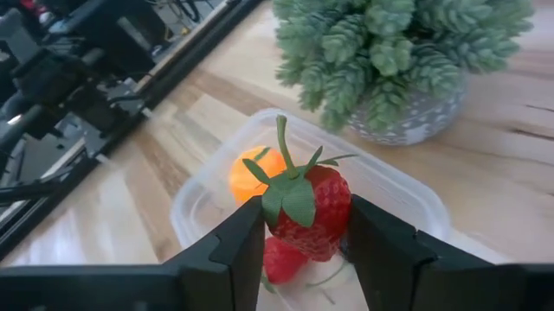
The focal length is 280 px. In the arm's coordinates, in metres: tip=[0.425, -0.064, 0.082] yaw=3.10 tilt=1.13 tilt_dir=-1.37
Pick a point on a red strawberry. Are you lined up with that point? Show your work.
Red strawberry: pixel (308, 207)
Where the gripper would land if lowered vertically: (305, 204)
Error right in the image ≈ 0.006 m
Error up in the image ≈ -0.011 m
Image right, in the arm's axes = (cos(yaw), sin(yaw)) = (cos(3.10), sin(3.10)) = (-0.999, 0.042)
Image up, in the arm's axes = (-sin(yaw), cos(yaw)) = (-0.042, -0.999)
Move = error right × image right + error up × image up = 0.006 × (-0.999, 0.042) + (-0.011) × (-0.042, -0.999) = (-0.006, 0.011) m
New position = tip + move = (0.425, -0.064) + (-0.006, 0.011) = (0.419, -0.053) m
Length of the move = √((-0.006)² + 0.011²) = 0.013 m
Lined up (within 0.02 m)? 0.013 < 0.02, so yes
